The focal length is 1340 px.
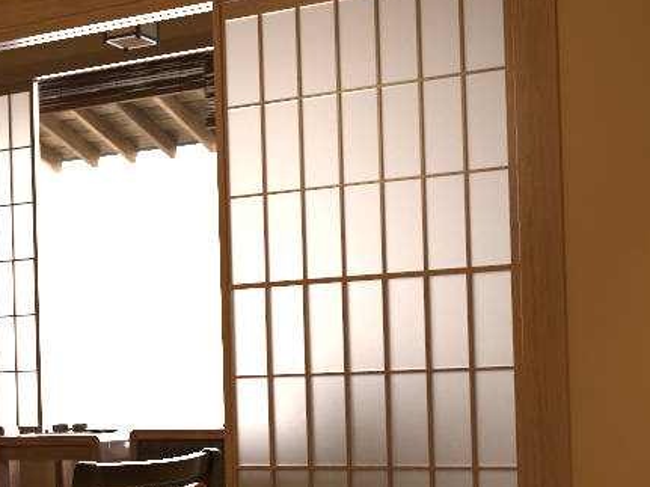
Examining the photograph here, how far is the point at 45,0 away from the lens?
186 inches

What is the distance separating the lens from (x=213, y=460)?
101 inches

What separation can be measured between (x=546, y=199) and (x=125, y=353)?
32.6 ft

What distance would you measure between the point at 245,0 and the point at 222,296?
3.17 feet

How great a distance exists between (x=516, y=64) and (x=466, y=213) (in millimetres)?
450

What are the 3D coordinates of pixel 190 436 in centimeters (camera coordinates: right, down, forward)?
(-48, 69, 477)

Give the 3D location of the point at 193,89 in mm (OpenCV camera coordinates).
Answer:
(-633, -735, 6487)

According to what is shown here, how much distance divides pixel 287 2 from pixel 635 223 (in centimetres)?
133

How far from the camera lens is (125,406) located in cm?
1344

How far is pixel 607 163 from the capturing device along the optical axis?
3933 mm

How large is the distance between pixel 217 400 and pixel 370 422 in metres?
6.18

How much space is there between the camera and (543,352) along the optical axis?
3.94 meters

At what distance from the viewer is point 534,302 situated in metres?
3.97

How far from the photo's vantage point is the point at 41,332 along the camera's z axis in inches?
262

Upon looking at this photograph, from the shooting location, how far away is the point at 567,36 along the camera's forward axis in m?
4.01

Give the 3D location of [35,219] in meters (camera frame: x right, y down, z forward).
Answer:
(-1.47, -0.13, 6.72)

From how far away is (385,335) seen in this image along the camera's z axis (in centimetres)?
417
